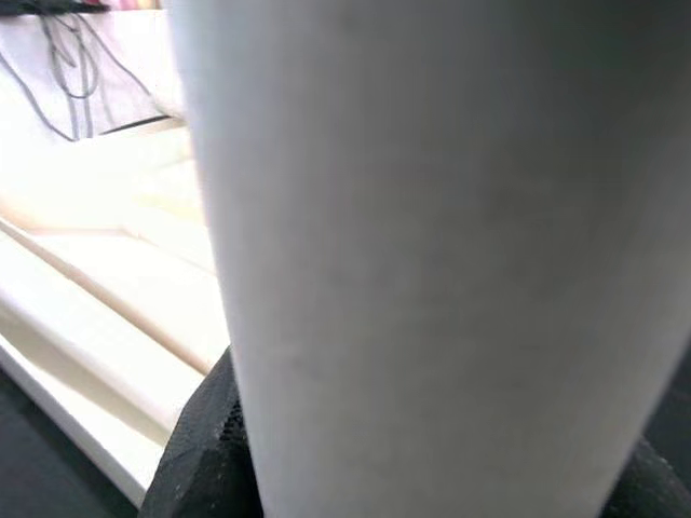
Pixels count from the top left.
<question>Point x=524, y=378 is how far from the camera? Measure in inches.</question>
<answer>around 1.9 in</answer>
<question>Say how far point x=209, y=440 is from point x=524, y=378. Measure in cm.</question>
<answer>around 4.2 cm</answer>
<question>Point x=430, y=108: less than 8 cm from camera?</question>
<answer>yes</answer>
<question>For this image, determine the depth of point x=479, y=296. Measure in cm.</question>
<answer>around 4.4 cm</answer>
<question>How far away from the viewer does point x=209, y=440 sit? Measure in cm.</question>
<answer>around 6.0 cm</answer>
